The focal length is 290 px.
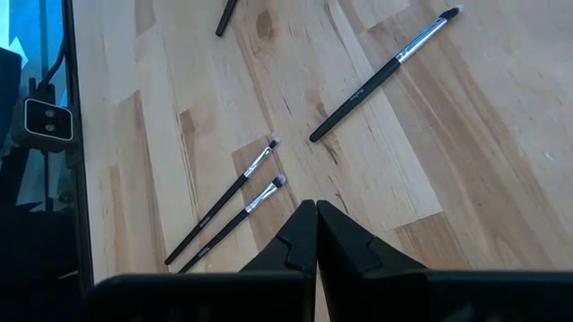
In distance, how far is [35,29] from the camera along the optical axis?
1.991 m

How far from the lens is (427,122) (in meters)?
0.192

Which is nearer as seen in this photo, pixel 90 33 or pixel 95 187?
pixel 95 187

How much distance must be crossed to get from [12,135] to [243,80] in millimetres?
243

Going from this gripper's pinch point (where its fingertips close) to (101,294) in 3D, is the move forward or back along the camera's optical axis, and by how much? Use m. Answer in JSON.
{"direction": "back", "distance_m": 0.075}

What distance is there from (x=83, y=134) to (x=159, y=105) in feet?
0.381

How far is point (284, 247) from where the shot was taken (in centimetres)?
6.8

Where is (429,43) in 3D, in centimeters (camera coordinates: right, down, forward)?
(9.6, -8.3, 20.2)

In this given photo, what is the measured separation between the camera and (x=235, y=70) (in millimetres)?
264

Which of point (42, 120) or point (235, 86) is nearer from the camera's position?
point (235, 86)

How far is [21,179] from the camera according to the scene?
1.582m

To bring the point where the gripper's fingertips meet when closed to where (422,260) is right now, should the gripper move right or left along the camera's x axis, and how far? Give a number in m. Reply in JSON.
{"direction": "right", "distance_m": 0.069}

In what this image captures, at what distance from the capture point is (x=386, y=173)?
19.5cm

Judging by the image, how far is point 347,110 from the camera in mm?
212

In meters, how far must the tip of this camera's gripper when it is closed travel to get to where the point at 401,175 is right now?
0.103

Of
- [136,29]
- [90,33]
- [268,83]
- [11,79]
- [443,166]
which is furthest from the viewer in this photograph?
[11,79]

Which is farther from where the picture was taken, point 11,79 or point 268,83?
point 11,79

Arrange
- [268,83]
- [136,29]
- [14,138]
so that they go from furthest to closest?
[136,29] → [14,138] → [268,83]

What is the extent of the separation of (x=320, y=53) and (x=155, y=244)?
0.219 metres

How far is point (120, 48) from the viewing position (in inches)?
13.37

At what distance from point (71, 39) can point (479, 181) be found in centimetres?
49.1

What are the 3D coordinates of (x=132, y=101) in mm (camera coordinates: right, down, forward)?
(-172, -65, 311)

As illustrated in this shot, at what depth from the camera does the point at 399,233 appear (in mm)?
184

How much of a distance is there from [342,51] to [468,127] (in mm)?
107

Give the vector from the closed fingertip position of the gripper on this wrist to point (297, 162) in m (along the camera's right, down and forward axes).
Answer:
(-0.006, -0.018, 0.113)

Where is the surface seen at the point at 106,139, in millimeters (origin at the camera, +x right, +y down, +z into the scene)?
(-203, -25, 315)

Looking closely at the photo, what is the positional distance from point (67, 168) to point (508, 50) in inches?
16.83
